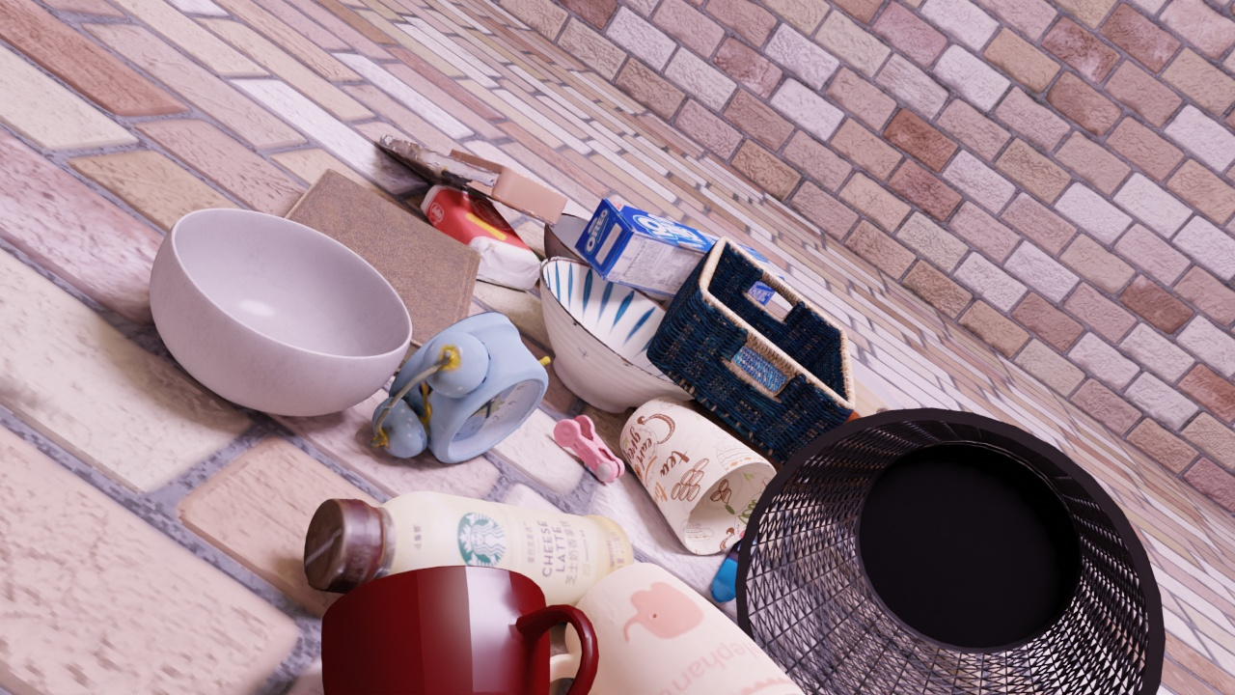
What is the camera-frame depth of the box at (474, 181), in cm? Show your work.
Edge pixels: (380, 141), (563, 209)
True span across the line of sight ≈ 19.4 cm
Span in pixels = sqrt((563 - 380)^2 + (209 - 141)^2) = 195 px
Focal length ≈ 890 px
Distance = focal length * true span / span in pixels = 890 * 19.4 / 195 = 88.5 cm
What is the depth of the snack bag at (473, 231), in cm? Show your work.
Edge pixels: (435, 184), (527, 290)
True span across the line of sight ≈ 13.1 cm
Span in pixels = sqrt((527 - 435)^2 + (290 - 184)^2) = 140 px
Distance = focal length * true span / span in pixels = 890 * 13.1 / 140 = 83.3 cm
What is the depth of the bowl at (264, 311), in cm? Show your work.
Edge pixels: (149, 308), (408, 310)
True span across the line of sight ≈ 14.1 cm
Span in pixels = sqrt((408 - 149)^2 + (310 - 308)^2) = 259 px
Distance = focal length * true span / span in pixels = 890 * 14.1 / 259 = 48.5 cm
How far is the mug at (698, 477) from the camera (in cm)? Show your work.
Edge pixels: (621, 432), (748, 519)
True span across the line of sight ≈ 11.3 cm
Span in pixels = sqrt((748 - 621)^2 + (519 - 432)^2) = 154 px
Distance = focal length * true span / span in pixels = 890 * 11.3 / 154 = 65.3 cm
